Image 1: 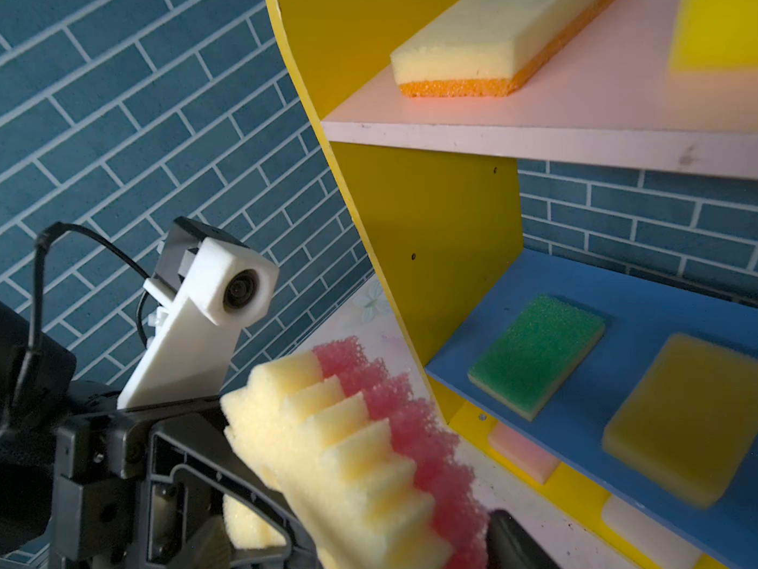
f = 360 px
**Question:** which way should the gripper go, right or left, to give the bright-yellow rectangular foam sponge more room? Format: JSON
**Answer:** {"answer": "left"}

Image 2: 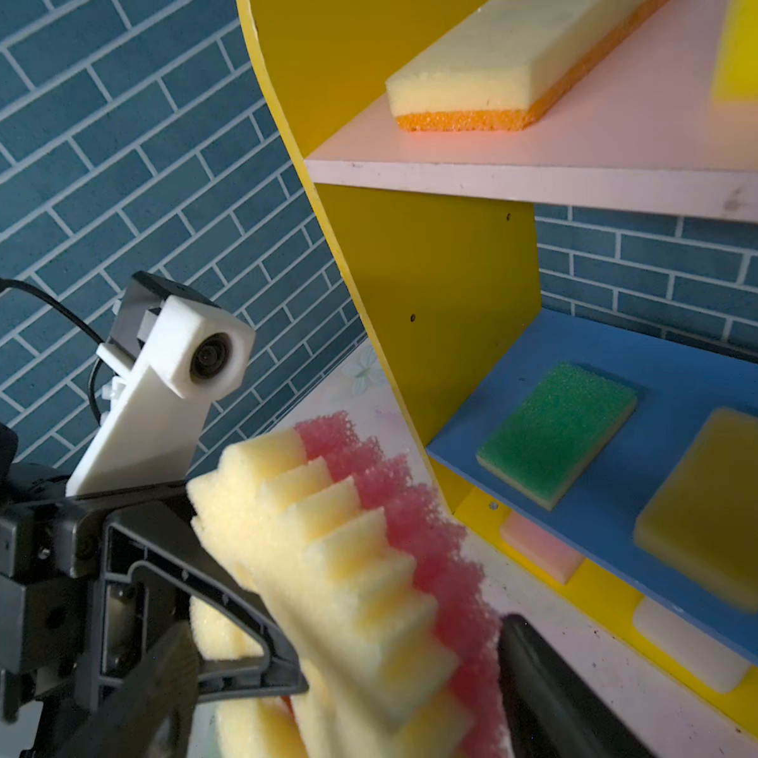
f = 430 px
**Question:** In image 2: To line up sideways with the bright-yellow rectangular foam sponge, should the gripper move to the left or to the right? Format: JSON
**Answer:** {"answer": "right"}

